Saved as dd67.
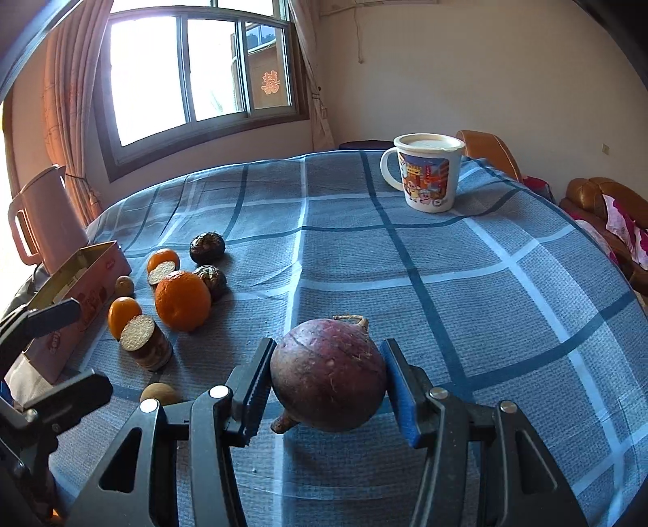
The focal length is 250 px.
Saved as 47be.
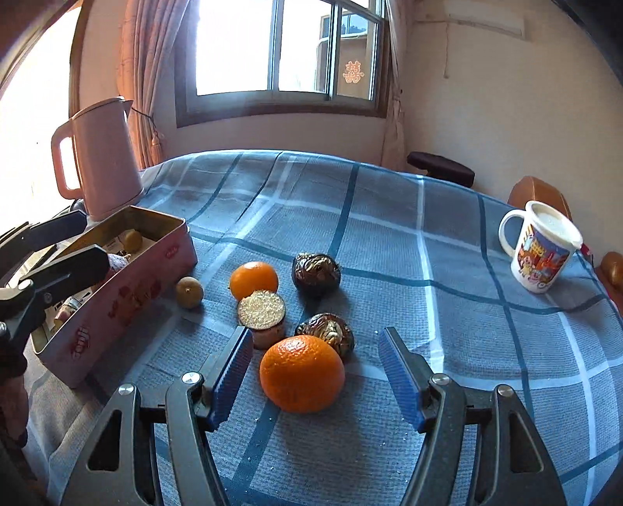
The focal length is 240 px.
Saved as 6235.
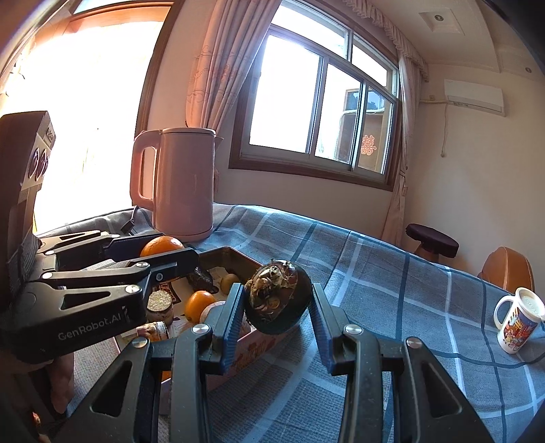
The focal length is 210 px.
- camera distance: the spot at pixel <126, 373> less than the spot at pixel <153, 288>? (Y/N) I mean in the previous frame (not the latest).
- Y
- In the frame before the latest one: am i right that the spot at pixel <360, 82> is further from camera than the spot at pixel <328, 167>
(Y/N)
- Y
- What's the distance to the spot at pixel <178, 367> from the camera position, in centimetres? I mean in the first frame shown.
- 14.9 centimetres or so.
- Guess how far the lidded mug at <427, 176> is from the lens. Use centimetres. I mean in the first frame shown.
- Roughly 27.8 centimetres from the viewpoint.
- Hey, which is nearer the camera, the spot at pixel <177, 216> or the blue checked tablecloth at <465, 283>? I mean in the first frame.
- The blue checked tablecloth at <465, 283> is nearer.
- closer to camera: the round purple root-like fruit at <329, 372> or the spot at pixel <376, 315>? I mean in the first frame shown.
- The round purple root-like fruit at <329, 372>, I think.
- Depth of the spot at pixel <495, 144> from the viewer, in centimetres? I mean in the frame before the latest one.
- Estimated at 146.7 centimetres.
